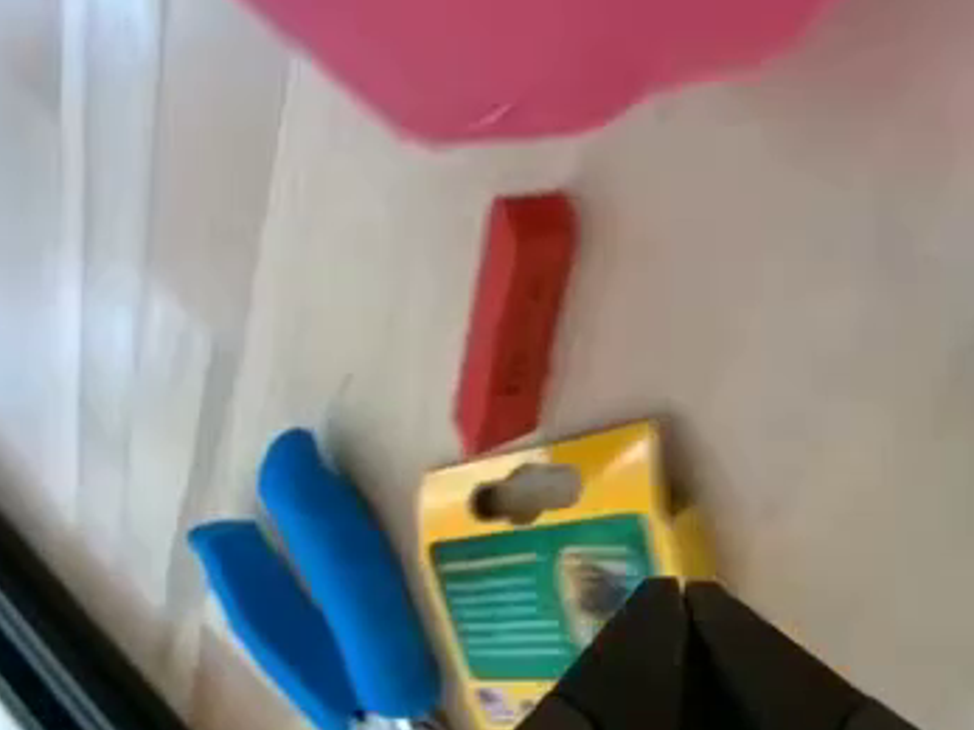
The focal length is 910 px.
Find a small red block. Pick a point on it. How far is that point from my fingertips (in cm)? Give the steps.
Where the fingertips would meet: pixel (673, 620), depth ~ 11.0 cm
Small red block: pixel (529, 251), depth ~ 15.9 cm
Ahead = object depth - fingertip depth = 15.9 - 11.0 = 4.9 cm
Right of the fingertips ~ -2.1 cm
Down from the fingertips ~ -5.6 cm
Distance = sqrt(ahead**2 + right**2 + down**2) = sqrt(4.9**2 + (-2.1)**2 + (-5.6)**2) = 7.7 cm
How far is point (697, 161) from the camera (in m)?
0.152
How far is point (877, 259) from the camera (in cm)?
14.0
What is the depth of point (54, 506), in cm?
34.5
